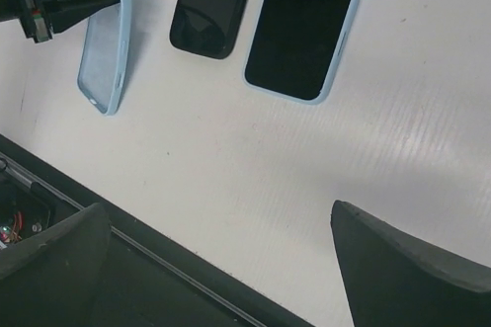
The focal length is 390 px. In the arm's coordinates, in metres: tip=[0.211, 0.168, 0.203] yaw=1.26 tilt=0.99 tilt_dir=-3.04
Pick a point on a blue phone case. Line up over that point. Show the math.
Blue phone case: at (105, 55)
Spot straight below the gripper: (347, 183)
Error right in the picture: about -0.284 m
Error up in the picture: about 0.144 m
Picture right, in the arm's axes = (cos(yaw), sin(yaw)) = (cos(1.26), sin(1.26)) = (0.306, 0.952)
Picture up, in the arm's axes = (-sin(yaw), cos(yaw)) = (-0.952, 0.306)
Move = error right * picture right + error up * picture up = -0.284 * (0.306, 0.952) + 0.144 * (-0.952, 0.306) = (-0.224, -0.226) m
New position = tip + move = (0.211, 0.168) + (-0.224, -0.226) = (-0.013, -0.058) m
Distance to move = sqrt((-0.224)^2 + (-0.226)^2) = 0.318 m
Already lined up (within 0.02 m)? 0.318 >= 0.02, so no
